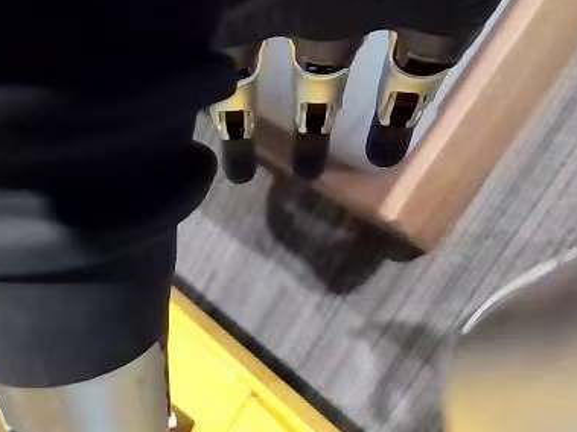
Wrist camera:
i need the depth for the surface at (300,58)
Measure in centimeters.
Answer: 13.4
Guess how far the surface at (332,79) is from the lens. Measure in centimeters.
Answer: 14.9
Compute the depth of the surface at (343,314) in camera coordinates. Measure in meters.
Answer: 0.647
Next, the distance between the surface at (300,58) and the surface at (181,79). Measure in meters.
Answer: 0.085
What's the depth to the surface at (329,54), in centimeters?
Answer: 13.0
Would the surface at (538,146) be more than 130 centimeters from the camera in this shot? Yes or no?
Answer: no
